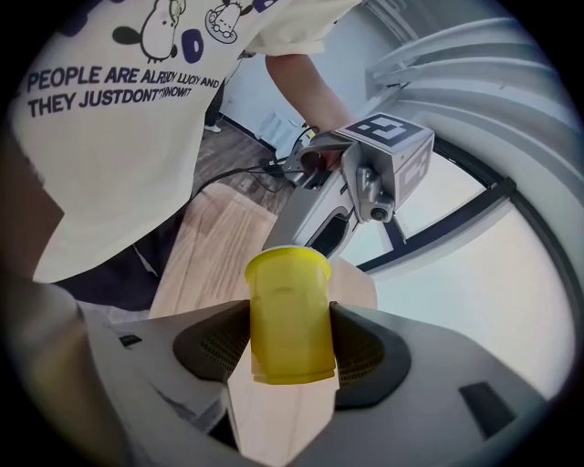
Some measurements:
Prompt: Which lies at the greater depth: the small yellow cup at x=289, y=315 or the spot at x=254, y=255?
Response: spot at x=254, y=255

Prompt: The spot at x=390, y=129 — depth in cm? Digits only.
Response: 8.3

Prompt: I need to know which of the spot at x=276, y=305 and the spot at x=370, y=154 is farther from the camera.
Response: spot at x=370, y=154

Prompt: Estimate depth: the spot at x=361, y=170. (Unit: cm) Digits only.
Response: 10.4

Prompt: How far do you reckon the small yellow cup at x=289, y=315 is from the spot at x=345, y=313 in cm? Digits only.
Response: 3.1

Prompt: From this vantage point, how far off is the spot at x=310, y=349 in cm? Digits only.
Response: 6.0

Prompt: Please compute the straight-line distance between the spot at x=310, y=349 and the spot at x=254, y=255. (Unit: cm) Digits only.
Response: 25.1

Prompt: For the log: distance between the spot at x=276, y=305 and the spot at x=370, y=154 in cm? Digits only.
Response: 12.7

